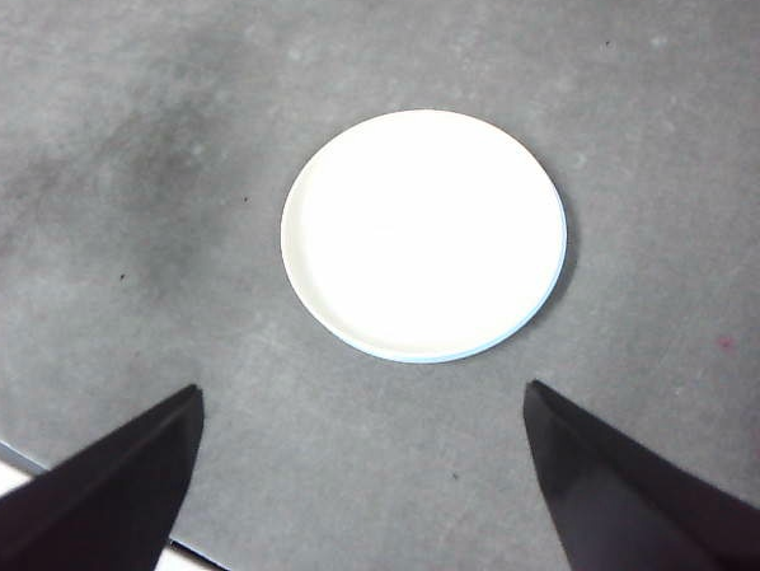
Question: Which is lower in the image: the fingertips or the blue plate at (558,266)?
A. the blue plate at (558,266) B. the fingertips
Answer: B

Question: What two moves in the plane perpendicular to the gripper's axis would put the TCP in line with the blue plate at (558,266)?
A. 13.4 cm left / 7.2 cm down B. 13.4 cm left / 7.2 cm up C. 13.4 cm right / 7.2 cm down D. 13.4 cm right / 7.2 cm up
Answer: C

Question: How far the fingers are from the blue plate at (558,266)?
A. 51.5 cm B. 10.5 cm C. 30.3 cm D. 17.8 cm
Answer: C

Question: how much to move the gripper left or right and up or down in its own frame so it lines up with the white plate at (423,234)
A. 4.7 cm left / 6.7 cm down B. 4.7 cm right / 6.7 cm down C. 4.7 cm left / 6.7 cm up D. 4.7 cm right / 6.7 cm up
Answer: B

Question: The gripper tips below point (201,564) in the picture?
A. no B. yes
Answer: A

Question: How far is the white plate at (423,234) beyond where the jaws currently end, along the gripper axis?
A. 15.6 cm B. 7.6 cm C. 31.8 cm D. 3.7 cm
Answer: C

